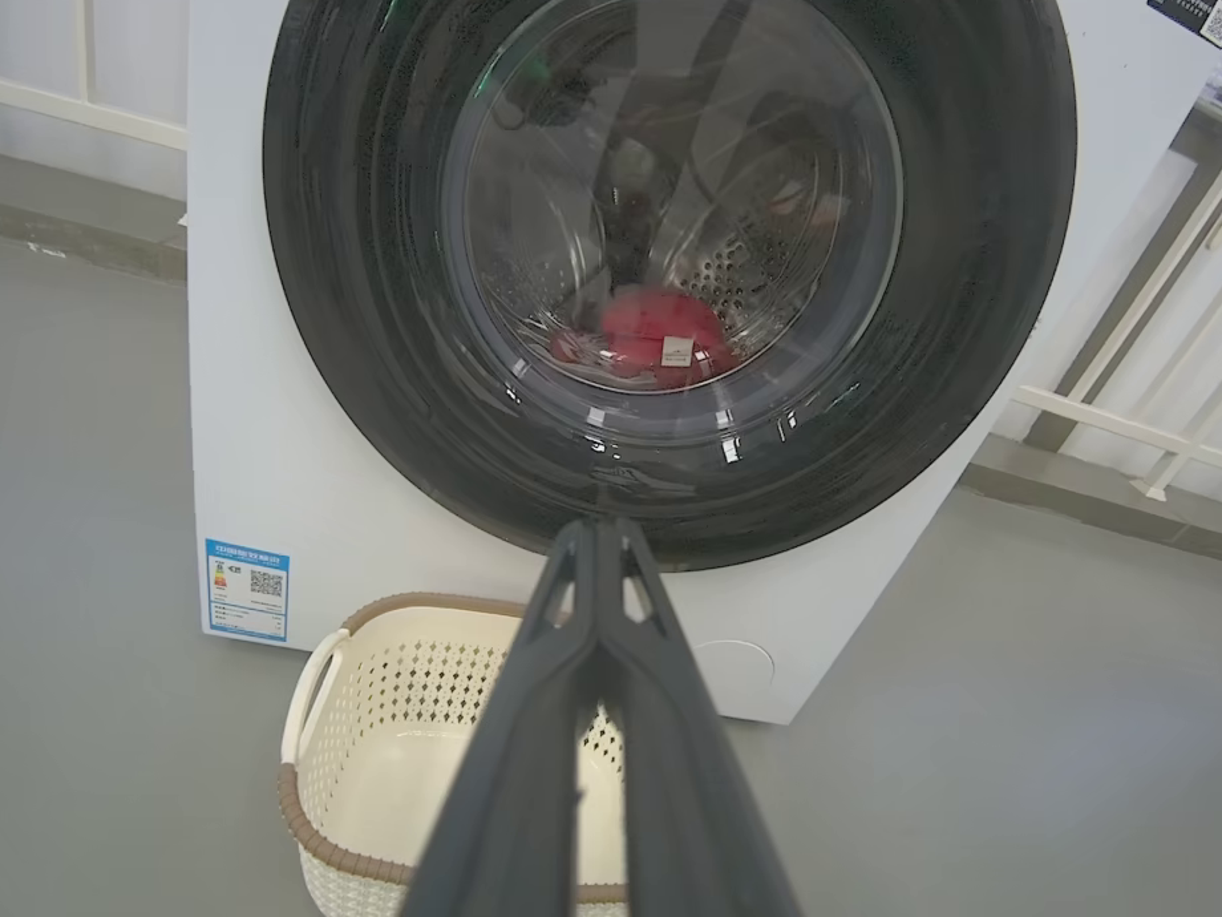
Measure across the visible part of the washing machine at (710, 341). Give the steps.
Real size ~ 52.6 cm
Edge pixels: (190, 341), (1031, 341)
Apparent size = 1031 - 190 = 841 px
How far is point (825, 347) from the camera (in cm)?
45.5
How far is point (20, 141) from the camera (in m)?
0.98
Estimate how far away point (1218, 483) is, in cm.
132.8
